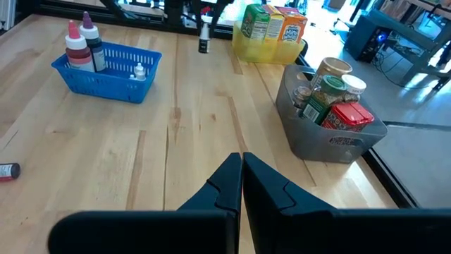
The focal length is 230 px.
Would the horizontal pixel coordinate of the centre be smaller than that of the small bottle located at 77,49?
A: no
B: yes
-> A
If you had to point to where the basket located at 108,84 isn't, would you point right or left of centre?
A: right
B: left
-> A
